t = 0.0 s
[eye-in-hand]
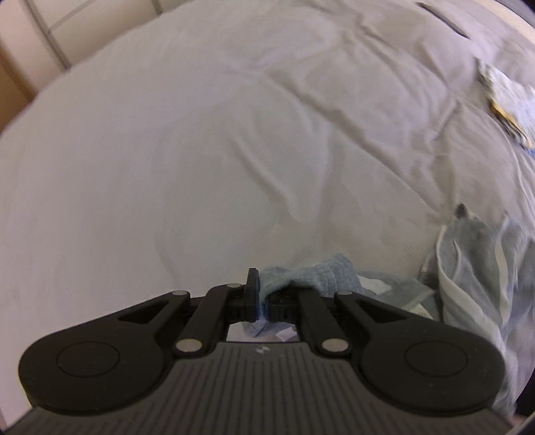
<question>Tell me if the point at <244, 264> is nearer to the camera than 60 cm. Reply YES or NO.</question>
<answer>YES</answer>
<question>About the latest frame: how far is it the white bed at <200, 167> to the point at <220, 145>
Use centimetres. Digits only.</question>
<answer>4.6</answer>
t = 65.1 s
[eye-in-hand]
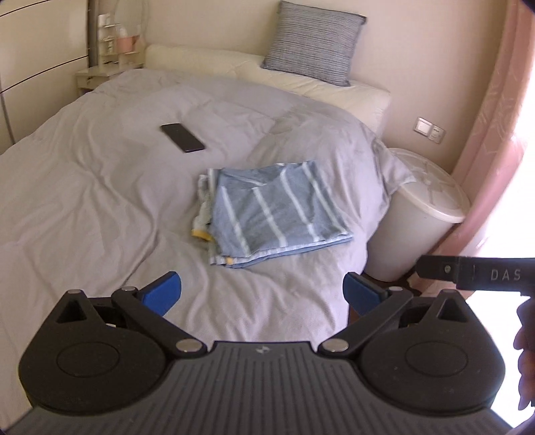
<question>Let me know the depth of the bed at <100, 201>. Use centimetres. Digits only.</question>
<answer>55.3</answer>
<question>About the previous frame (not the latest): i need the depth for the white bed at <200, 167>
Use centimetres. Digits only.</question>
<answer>35.8</answer>
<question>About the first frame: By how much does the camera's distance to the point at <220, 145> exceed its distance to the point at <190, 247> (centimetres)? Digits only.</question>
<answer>6.0</answer>
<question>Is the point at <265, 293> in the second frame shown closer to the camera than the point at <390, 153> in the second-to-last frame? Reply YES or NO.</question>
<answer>NO</answer>
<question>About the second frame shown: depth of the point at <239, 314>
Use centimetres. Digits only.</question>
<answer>40.3</answer>
